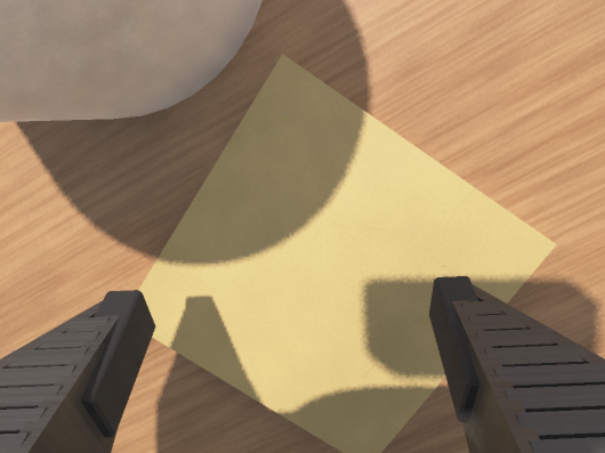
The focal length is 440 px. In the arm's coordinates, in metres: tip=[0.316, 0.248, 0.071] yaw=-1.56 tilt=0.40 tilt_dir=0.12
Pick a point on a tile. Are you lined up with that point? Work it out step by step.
Tile: at (328, 264)
Going straight down, the gripper lands at: (300, 268)
Offset right in the image ~ 0.008 m
Offset up in the image ~ 0.001 m
Image right, in the arm's axes = (cos(yaw), sin(yaw)) = (cos(-1.56), sin(-1.56)) = (0.011, -1.000)
Image up, in the arm's axes = (-sin(yaw), cos(yaw)) = (1.000, 0.011)
Move = offset right * image right + offset up * image up = 0.008 * (0.011, -1.000) + 0.001 * (1.000, 0.011) = (0.001, -0.008) m
Target = tip + move = (0.316, 0.248) + (0.001, -0.008) = (0.317, 0.240) m
Length of the move = sqrt(0.001**2 + (-0.008)**2) = 0.008 m
Lined up (within 0.02 m)? 0.008 < 0.02, so yes
